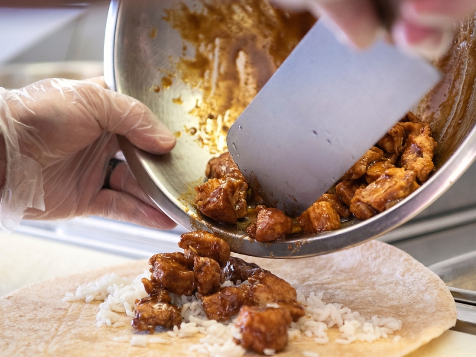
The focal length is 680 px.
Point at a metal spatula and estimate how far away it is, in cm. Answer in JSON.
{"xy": [322, 116], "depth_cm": 39.1}
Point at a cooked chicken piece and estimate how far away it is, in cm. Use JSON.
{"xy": [384, 193], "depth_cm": 39.2}
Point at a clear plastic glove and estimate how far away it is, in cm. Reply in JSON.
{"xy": [72, 152], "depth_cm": 49.2}
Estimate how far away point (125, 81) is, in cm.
48.5
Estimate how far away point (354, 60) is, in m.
0.365
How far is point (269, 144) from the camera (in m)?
0.427
